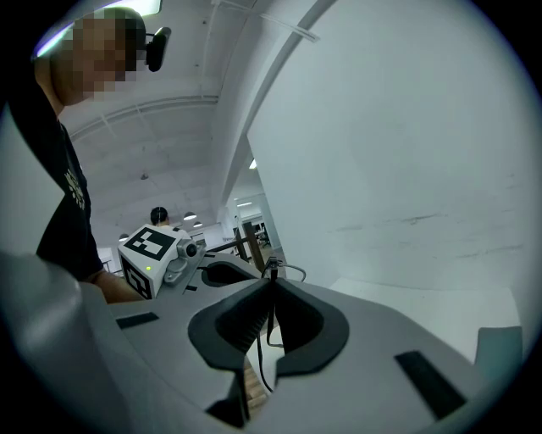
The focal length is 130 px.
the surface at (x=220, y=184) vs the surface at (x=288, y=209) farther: surface at (x=220, y=184)
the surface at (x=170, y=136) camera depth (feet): 7.1
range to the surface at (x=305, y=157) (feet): 2.2
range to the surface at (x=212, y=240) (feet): 15.9
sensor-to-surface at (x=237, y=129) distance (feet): 4.1
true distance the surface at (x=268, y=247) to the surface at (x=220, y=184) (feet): 11.3
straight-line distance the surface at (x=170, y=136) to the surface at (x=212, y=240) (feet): 12.7
